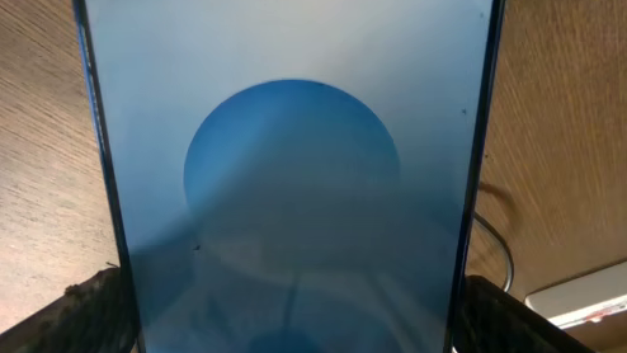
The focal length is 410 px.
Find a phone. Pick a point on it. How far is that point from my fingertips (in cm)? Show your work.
Where the fingertips would meet: pixel (298, 295), depth ≈ 9.5 cm
Phone: pixel (290, 39), depth ≈ 7.0 cm
Ahead = object depth - fingertip depth = 7.0 - 9.5 = -2.5 cm
Right of the fingertips ≈ -0.1 cm
Down from the fingertips ≈ -5.2 cm
Distance = √(ahead² + right² + down²) = √((-2.5)² + (-0.1)² + (-5.2)²) = 5.8 cm
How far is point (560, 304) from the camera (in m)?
0.369
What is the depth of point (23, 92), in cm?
14.2
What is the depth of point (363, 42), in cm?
7.0
